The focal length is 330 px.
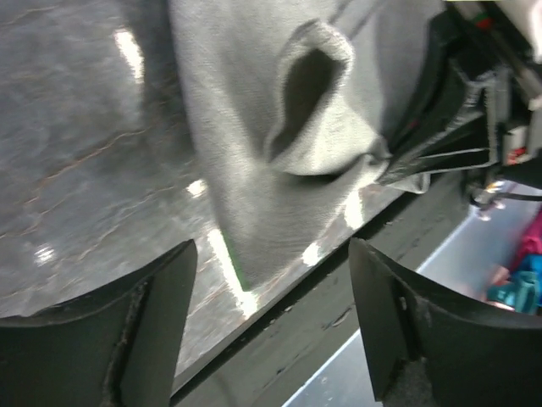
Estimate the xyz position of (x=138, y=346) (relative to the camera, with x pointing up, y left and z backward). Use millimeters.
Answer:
(-37, 36, -86)

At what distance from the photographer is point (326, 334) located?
1.077 feet

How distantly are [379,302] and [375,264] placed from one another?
12 mm

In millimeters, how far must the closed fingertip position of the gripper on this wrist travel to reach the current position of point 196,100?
77

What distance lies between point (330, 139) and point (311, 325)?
18.5 centimetres

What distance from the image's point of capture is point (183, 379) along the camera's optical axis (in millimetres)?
230

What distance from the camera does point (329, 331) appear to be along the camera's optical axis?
33.0cm

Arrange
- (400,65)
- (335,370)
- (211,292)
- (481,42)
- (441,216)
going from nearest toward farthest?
(481,42)
(211,292)
(400,65)
(335,370)
(441,216)

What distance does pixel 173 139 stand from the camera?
0.160 m

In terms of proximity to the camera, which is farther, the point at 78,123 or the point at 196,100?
the point at 196,100

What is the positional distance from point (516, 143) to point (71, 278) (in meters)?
0.252

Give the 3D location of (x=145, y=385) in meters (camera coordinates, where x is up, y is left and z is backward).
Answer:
(-0.050, 0.036, -0.091)

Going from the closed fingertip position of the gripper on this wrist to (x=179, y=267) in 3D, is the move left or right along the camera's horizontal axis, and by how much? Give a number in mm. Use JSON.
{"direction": "left", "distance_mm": 34}

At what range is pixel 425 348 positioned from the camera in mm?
73

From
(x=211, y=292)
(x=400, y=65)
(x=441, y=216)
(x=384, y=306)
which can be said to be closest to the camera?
(x=384, y=306)

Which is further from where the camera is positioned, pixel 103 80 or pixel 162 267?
pixel 103 80

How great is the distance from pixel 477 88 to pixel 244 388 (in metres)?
0.270

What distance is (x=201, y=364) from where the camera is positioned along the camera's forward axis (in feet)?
0.779

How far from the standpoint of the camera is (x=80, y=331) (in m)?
0.061

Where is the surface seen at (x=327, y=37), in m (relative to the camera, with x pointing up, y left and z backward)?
(0.047, -0.015, -0.093)

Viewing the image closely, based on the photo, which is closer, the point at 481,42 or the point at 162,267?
the point at 162,267

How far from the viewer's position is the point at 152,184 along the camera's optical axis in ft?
0.532

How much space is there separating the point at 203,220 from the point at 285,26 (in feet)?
0.374

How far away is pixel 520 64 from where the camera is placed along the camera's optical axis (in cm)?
14.9

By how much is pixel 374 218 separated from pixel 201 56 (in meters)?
0.223

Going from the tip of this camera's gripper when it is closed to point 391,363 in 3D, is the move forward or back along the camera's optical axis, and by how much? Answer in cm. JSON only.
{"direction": "back", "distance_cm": 5.5}

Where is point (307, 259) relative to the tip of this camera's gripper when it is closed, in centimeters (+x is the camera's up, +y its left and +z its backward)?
(-2.6, -2.8, -12.0)
